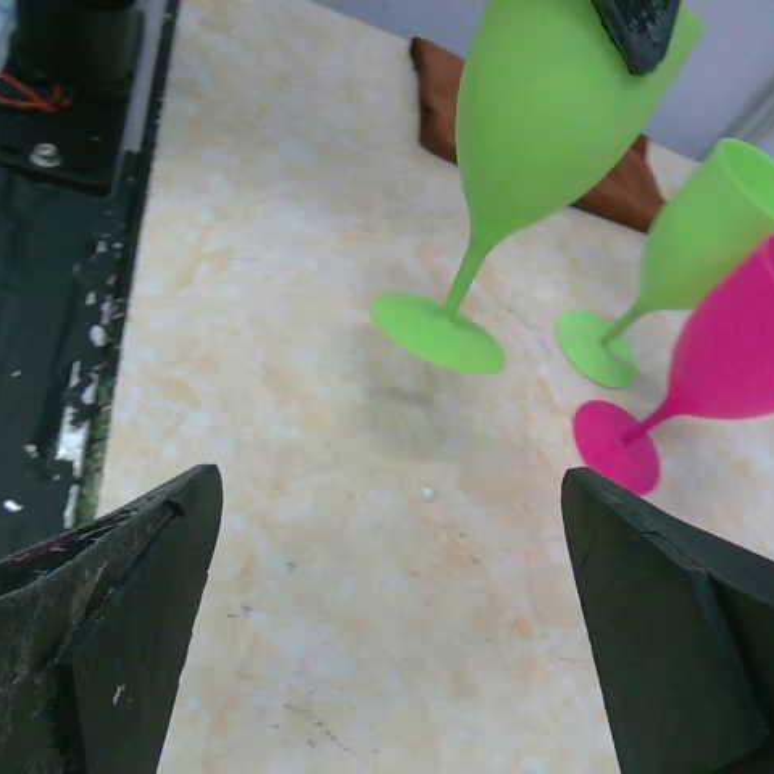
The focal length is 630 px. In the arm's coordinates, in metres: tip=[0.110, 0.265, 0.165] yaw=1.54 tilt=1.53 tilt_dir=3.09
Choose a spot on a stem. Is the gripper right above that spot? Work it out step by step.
Stem: at (478, 249)
Where the gripper would land: (230, 647)
Gap right in the picture: about 0.063 m
Gap up in the picture: about 0.160 m
Picture right, in the arm's axes = (cos(yaw), sin(yaw)) = (cos(1.54), sin(1.54)) = (0.031, 1.000)
Picture up, in the arm's axes = (-sin(yaw), cos(yaw)) = (-1.000, 0.031)
Move = gap right * picture right + gap up * picture up = 0.063 * (0.031, 1.000) + 0.160 * (-1.000, 0.031) = (-0.158, 0.068) m
Target = tip + move = (0.110, 0.265) + (-0.158, 0.068) = (-0.048, 0.333) m
Length of the move = sqrt((-0.158)^2 + 0.068^2) = 0.172 m
Lined up (within 0.02 m)? 0.172 >= 0.02, so no
